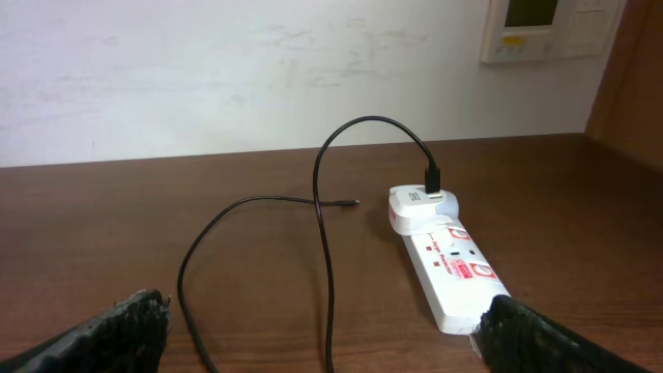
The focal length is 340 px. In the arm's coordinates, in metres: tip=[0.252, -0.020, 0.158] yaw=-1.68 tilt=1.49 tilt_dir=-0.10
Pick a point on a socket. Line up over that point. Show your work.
Socket: at (456, 275)
Where the gripper would land: below the image
Gap right in the image ≈ 0.106 m
Gap up in the image ≈ 0.159 m
Image right, in the arm's axes = (cos(yaw), sin(yaw)) = (cos(-1.68), sin(-1.68)) = (-0.109, -0.994)
Image up, in the arm's axes = (-sin(yaw), cos(yaw)) = (0.994, -0.109)
Move = gap right · image right + gap up · image up = 0.106 · (-0.109, -0.994) + 0.159 · (0.994, -0.109) = (0.146, -0.123) m
Target = tip + move = (0.252, -0.020) + (0.146, -0.123) = (0.398, -0.143) m
Length of the move = √(0.146² + (-0.123)²) = 0.191 m
Lined up before moving (within 0.02 m)? 0.191 ≥ 0.02, so no
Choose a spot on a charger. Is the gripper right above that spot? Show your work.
Charger: at (419, 211)
Where the gripper would land: below the image
Gap right in the image ≈ 0.085 m
Gap up in the image ≈ 0.224 m
Image right, in the arm's axes = (cos(yaw), sin(yaw)) = (cos(-1.68), sin(-1.68)) = (-0.109, -0.994)
Image up, in the arm's axes = (-sin(yaw), cos(yaw)) = (0.994, -0.109)
Move = gap right · image right + gap up · image up = 0.085 · (-0.109, -0.994) + 0.224 · (0.994, -0.109) = (0.213, -0.109) m
Target = tip + move = (0.252, -0.020) + (0.213, -0.109) = (0.465, -0.129) m
Length of the move = √(0.213² + (-0.109)²) = 0.239 m
Lined up (within 0.02 m)? 0.239 ≥ 0.02, so no
